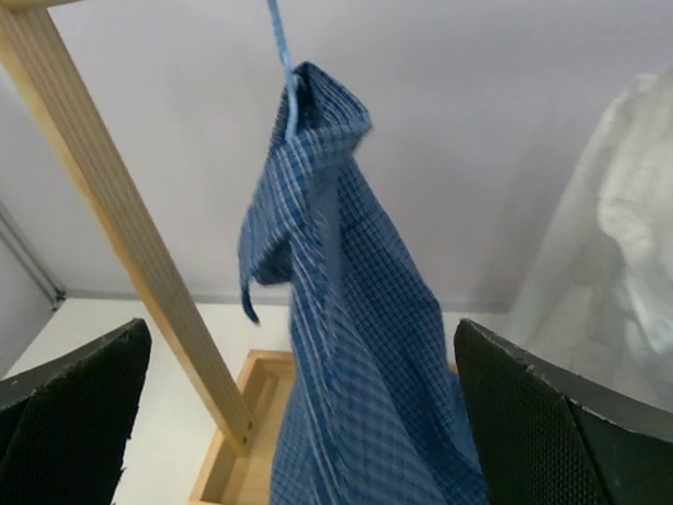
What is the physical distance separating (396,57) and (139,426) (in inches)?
24.12

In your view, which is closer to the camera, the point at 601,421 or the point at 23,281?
the point at 601,421

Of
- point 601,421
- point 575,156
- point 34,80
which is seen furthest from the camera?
point 575,156

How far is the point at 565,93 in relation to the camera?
1.868ft

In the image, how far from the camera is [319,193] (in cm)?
25.6

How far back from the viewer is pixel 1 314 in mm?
910

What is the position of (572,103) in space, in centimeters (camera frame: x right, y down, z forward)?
(26.6, -16.9, 57.5)

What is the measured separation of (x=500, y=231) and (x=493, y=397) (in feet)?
2.019

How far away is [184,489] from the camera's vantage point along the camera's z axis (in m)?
0.621

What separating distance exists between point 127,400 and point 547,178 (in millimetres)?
618

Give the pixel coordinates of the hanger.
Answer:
(276, 23)

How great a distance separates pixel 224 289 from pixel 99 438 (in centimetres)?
81.2

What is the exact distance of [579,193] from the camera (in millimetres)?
480

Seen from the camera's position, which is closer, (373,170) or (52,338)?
(373,170)

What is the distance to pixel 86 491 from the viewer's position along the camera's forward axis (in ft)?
0.342

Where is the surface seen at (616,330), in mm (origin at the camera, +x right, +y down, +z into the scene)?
(281, 79, 508)

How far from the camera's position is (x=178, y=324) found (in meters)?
0.485

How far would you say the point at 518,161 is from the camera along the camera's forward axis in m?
0.633
